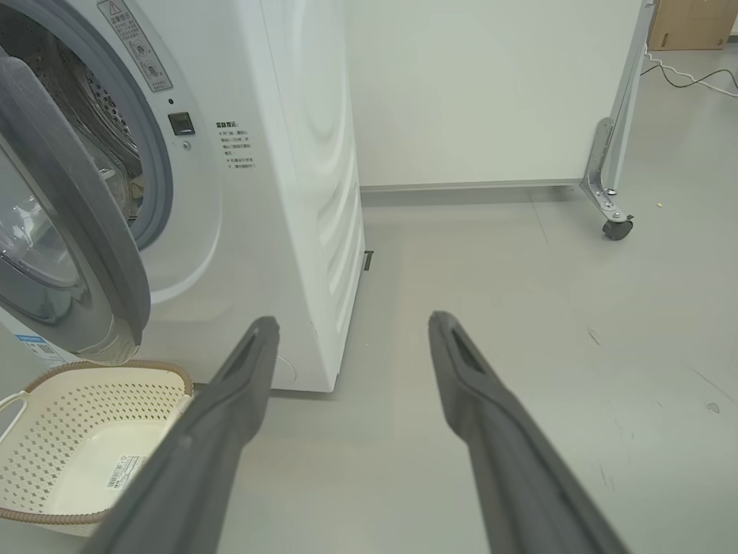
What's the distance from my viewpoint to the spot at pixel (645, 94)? 167.1 cm
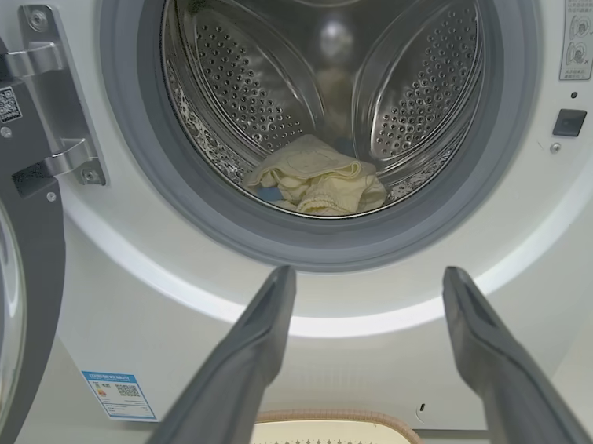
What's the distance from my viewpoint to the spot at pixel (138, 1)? 27.3 cm
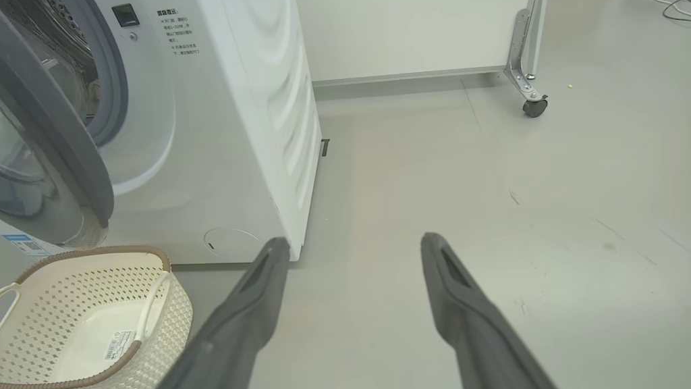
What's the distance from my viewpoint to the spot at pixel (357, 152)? 90.4 cm
